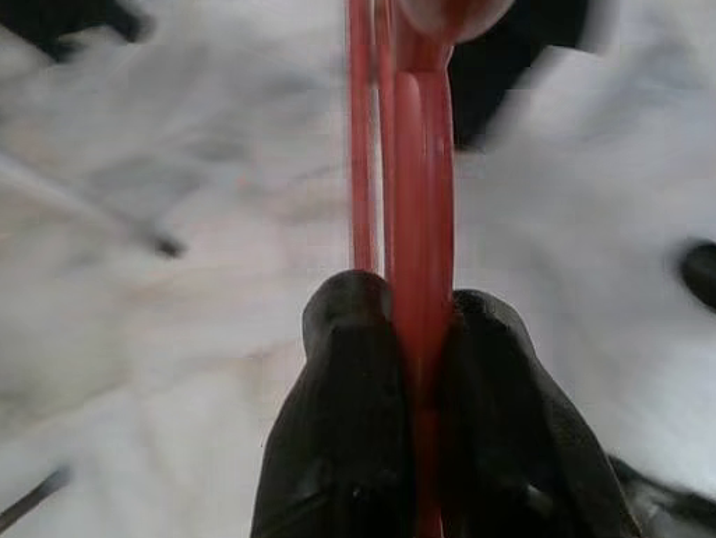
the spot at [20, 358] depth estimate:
0.837 metres
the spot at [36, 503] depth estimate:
0.759 metres
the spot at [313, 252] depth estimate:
0.781 metres
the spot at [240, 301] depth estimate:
0.790 metres
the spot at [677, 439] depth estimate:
0.629 metres
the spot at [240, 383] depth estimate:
0.773 metres
